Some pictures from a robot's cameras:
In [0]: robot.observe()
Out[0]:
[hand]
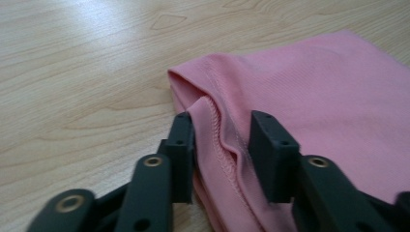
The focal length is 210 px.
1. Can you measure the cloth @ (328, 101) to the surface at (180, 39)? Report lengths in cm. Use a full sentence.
Measured point to point, the cloth @ (328, 101) and the surface at (180, 39) are 10.8 cm apart.
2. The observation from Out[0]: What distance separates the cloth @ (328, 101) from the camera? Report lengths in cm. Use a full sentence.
The cloth @ (328, 101) appears at a camera distance of 11.2 cm.
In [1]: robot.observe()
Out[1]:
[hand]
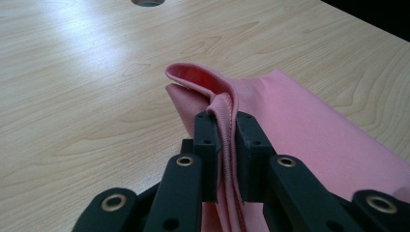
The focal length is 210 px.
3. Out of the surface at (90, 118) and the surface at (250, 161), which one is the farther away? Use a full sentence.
Of the surface at (90, 118) and the surface at (250, 161), the one sitting further away is the surface at (90, 118).
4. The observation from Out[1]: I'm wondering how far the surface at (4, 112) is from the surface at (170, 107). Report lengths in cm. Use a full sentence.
The Euclidean distance from the surface at (170, 107) to the surface at (4, 112) measures 13.5 cm.
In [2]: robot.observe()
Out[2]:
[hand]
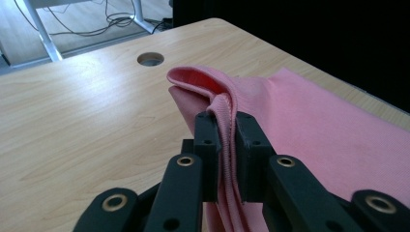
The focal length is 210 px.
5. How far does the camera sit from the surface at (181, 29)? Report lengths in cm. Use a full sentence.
The surface at (181, 29) appears at a camera distance of 48.7 cm.
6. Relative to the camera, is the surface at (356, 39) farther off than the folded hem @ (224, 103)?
Yes.
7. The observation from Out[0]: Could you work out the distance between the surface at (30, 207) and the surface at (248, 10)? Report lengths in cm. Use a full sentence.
Measured in 3D, the distance from the surface at (30, 207) to the surface at (248, 10) is 19.9 cm.
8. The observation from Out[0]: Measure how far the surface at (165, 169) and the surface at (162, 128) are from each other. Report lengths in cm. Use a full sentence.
Between the surface at (165, 169) and the surface at (162, 128), the distance is 5.5 cm.
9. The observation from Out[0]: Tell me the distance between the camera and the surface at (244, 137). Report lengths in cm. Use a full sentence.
The surface at (244, 137) has a depth from the camera of 9.7 cm.
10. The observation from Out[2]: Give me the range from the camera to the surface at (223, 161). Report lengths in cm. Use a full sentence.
Seen from the camera, the surface at (223, 161) lies at a depth of 9.3 cm.
